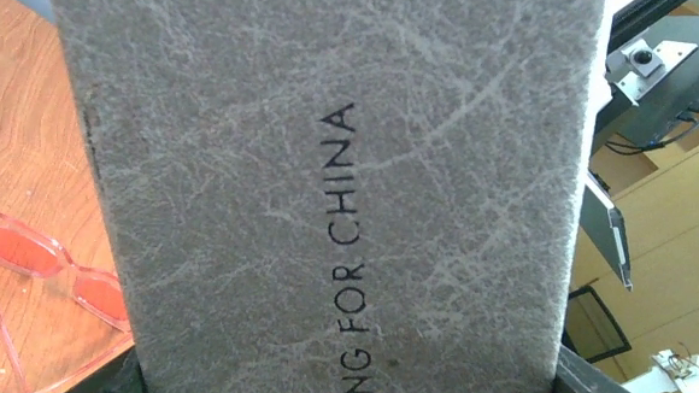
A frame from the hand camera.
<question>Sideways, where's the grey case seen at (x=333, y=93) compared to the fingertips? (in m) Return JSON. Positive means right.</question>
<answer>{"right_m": -0.002}</answer>
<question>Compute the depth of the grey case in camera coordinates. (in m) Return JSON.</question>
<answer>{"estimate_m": 0.059}</answer>
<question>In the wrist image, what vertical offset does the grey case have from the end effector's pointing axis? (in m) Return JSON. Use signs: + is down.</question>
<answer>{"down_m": -0.058}</answer>
